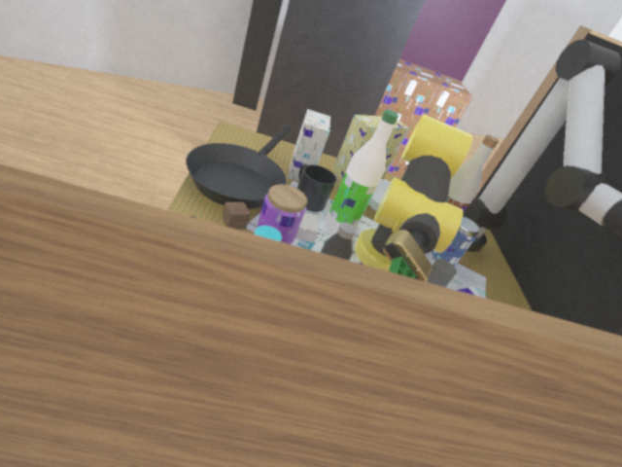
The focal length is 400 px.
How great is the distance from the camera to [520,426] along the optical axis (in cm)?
29.9

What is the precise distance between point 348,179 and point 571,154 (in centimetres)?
42.5

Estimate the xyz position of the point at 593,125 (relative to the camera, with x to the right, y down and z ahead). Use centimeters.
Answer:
(53.1, -20.4, 75.6)

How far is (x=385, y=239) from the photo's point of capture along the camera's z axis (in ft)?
2.82

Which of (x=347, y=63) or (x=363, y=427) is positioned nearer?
(x=363, y=427)

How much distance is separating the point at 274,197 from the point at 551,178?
1.736 feet

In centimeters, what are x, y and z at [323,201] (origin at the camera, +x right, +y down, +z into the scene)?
(3.0, -7.8, 97.7)

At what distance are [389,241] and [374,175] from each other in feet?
0.58

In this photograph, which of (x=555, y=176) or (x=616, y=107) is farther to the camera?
(x=616, y=107)

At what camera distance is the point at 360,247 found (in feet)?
2.92

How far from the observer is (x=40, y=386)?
29.6 centimetres

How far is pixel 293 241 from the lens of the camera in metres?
0.86

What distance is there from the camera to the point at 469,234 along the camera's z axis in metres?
0.92

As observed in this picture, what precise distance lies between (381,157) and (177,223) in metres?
0.67

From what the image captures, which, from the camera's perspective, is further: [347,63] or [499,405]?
[347,63]

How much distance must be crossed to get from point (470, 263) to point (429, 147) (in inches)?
14.89

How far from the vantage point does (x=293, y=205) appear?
0.79 meters

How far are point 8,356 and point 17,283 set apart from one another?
0.08 metres

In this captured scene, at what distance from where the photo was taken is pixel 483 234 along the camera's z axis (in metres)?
1.10

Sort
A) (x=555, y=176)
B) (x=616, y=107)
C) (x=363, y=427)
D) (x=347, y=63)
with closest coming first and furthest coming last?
1. (x=363, y=427)
2. (x=555, y=176)
3. (x=616, y=107)
4. (x=347, y=63)

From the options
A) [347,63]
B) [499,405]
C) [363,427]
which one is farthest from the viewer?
[347,63]

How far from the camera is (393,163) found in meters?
2.28

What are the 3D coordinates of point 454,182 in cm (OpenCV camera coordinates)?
(33.1, -11.8, 92.5)
